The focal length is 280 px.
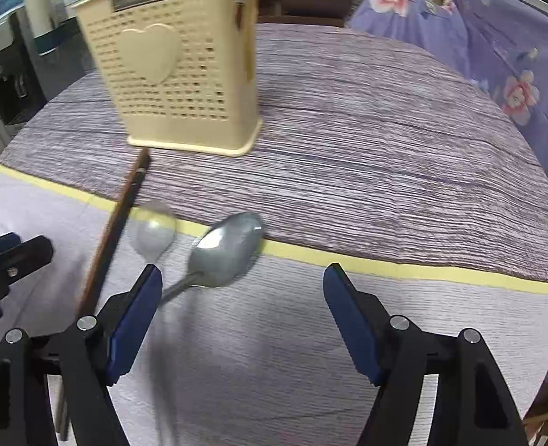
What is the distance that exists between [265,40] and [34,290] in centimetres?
51.4

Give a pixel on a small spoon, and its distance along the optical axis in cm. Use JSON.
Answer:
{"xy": [154, 238], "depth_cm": 17.7}

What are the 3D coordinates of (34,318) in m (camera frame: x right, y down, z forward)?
(-0.167, 0.076, 0.133)

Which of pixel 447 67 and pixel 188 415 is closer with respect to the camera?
pixel 188 415

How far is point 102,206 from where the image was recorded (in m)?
0.195

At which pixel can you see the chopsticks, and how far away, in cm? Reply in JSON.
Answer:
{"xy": [115, 229], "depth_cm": 17.8}

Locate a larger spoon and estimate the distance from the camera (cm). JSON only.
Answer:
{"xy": [226, 249], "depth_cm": 15.4}

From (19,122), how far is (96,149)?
89.5 centimetres

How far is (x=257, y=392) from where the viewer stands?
122 mm

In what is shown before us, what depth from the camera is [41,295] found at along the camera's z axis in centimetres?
14.4

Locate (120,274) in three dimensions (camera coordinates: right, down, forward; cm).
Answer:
(-10.0, 3.6, 16.0)

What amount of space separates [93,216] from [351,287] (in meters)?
0.199

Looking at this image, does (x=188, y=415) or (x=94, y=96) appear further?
(x=94, y=96)

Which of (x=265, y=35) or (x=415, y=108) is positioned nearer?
(x=415, y=108)

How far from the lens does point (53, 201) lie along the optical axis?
0.655 feet

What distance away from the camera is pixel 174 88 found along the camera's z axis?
182 millimetres

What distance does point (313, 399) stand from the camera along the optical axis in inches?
4.65

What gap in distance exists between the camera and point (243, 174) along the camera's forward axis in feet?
0.703

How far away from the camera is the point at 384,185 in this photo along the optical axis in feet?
0.669

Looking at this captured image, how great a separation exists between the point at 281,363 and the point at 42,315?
0.540 feet
